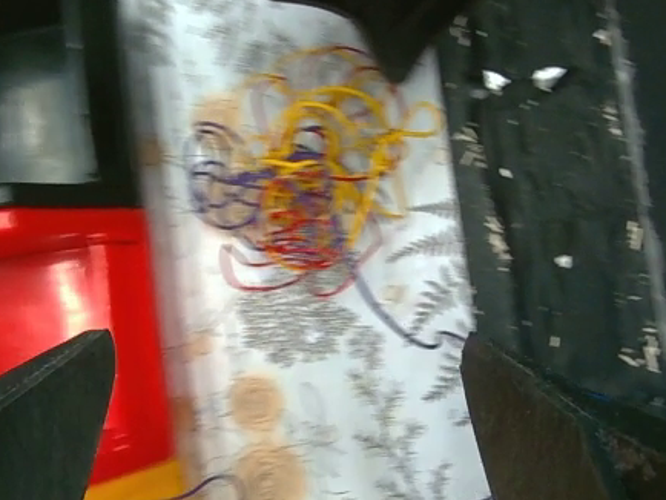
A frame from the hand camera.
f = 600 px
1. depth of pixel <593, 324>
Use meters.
0.306 m
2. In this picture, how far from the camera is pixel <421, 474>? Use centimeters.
30.2 cm
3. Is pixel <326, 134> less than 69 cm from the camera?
yes
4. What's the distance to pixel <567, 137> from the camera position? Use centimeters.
31.0 cm
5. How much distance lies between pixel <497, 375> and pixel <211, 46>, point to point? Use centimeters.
25.3 cm
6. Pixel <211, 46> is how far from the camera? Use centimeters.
31.8 cm
